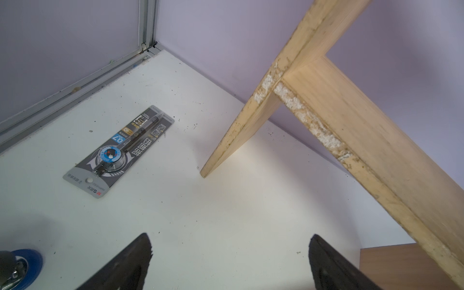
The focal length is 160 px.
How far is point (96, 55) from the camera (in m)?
0.332
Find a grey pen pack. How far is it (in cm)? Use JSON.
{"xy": [97, 172], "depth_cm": 23.6}
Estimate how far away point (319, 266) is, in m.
0.082
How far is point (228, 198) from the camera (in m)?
0.314
